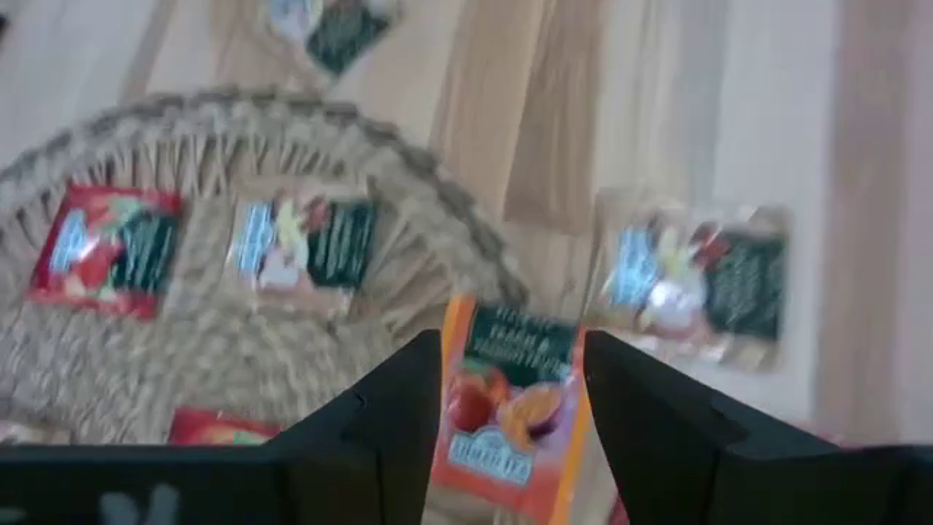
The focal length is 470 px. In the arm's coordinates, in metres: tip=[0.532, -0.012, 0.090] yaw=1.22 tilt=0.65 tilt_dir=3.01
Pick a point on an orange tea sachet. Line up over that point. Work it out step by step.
Orange tea sachet: at (506, 404)
Where the gripper would land: (528, 368)
Gap right in the picture ≈ -0.009 m
Gap up in the picture ≈ -0.015 m
Picture right, in the arm's axes = (cos(yaw), sin(yaw)) = (cos(1.22), sin(1.22)) = (0.344, 0.939)
Picture up, in the arm's axes = (-sin(yaw), cos(yaw)) = (-0.939, 0.344)
Move = gap right × picture right + gap up × picture up = -0.009 × (0.344, 0.939) + (-0.015) × (-0.939, 0.344) = (0.011, -0.014) m
New position = tip + move = (0.532, -0.012) + (0.011, -0.014) = (0.543, -0.026) m
Length of the move = √(0.011² + (-0.014)²) = 0.018 m
Lined up to begin with (within 0.02 m)? 0.018 < 0.02, so yes
